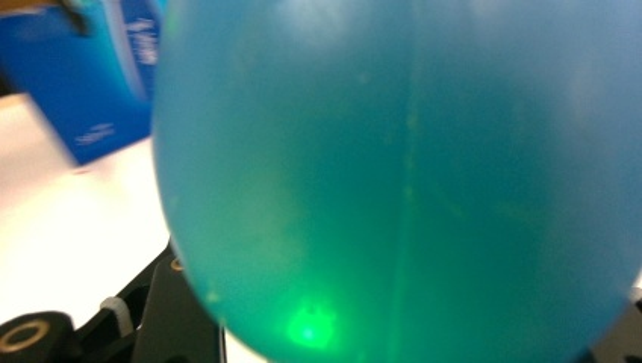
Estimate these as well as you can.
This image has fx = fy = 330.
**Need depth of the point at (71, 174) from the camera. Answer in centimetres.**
Approximately 37.6 cm.

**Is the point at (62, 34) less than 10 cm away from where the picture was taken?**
No.

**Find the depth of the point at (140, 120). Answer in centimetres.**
Approximately 40.3 cm.

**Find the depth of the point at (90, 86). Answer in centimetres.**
Approximately 34.9 cm.

